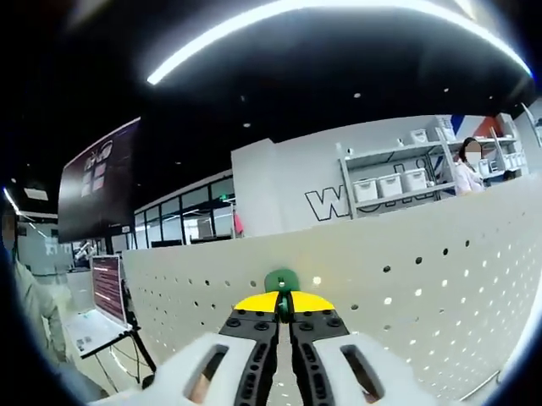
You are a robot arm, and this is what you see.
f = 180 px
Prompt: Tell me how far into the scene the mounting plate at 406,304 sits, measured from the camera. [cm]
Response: roughly 9 cm

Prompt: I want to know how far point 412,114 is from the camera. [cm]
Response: roughly 211 cm

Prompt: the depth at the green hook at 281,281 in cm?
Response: roughly 12 cm

